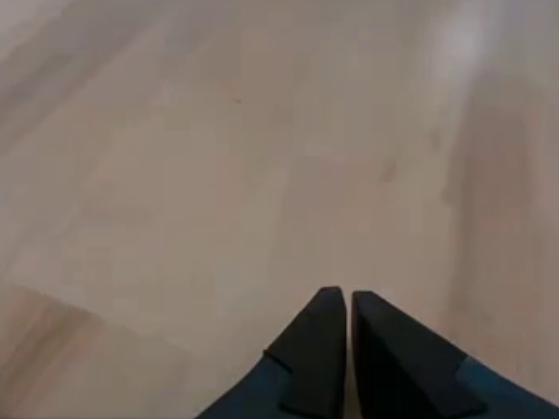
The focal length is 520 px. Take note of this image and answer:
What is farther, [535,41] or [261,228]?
[535,41]

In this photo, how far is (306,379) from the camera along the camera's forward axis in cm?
6.6

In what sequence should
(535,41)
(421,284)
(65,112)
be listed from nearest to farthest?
1. (421,284)
2. (65,112)
3. (535,41)

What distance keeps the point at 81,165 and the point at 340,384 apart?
97 mm

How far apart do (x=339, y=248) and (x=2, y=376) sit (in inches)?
3.00

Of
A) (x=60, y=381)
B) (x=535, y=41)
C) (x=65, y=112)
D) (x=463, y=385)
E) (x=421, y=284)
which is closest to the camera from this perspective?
(x=463, y=385)

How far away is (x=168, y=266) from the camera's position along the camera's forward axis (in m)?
0.119

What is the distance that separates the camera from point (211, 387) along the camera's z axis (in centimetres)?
10.2

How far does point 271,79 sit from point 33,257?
3.55 inches

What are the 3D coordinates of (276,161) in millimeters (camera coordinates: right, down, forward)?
(-1, -13, 145)

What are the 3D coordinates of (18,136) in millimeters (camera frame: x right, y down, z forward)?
(-68, -19, 139)

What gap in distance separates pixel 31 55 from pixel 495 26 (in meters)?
0.174

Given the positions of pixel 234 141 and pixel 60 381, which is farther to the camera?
pixel 234 141

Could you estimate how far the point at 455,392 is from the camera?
62 millimetres

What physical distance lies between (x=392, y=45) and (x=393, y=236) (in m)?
0.089

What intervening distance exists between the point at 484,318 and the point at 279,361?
6.9 centimetres

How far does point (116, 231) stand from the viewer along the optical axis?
12.3 centimetres

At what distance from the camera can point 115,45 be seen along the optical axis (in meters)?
0.169

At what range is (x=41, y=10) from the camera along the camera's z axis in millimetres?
176

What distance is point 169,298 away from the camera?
114mm

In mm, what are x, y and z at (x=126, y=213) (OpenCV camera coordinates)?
(-37, 1, 127)

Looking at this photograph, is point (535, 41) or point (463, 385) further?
point (535, 41)

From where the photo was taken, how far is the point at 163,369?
0.104 meters
